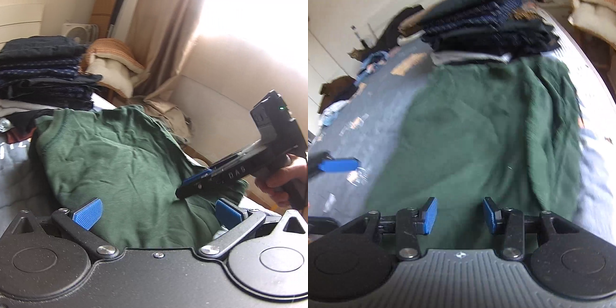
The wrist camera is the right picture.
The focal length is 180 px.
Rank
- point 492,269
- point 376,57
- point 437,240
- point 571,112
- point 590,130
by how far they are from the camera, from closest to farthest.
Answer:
point 492,269, point 437,240, point 571,112, point 590,130, point 376,57

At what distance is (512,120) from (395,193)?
6.81 inches

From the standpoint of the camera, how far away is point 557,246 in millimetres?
57

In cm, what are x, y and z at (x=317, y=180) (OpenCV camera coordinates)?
(-66.1, 11.4, 59.2)

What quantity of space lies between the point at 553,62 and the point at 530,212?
0.216m

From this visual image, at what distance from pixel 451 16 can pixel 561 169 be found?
42.9cm

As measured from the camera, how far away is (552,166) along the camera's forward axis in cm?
16.4

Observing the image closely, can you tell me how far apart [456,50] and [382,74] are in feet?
2.469

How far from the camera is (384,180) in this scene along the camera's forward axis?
0.783ft

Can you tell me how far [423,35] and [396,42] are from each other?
4.035 feet

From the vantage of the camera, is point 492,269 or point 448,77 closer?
point 492,269

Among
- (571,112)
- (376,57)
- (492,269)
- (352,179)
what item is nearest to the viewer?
(492,269)

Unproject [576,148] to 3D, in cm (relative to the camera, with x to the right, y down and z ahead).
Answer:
(13.8, -0.8, 17.8)

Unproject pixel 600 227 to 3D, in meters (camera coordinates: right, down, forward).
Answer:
(0.166, 0.085, 0.146)

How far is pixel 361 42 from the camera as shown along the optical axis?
5.912 feet

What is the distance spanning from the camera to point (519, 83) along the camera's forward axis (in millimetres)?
209

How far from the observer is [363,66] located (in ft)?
4.227

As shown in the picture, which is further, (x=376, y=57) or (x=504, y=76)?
(x=376, y=57)

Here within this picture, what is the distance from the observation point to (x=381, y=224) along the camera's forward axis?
83 mm

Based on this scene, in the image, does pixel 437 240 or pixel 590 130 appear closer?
pixel 437 240

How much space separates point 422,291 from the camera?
0.039m

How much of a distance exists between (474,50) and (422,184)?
38.1 cm

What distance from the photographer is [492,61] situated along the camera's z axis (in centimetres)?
41.1
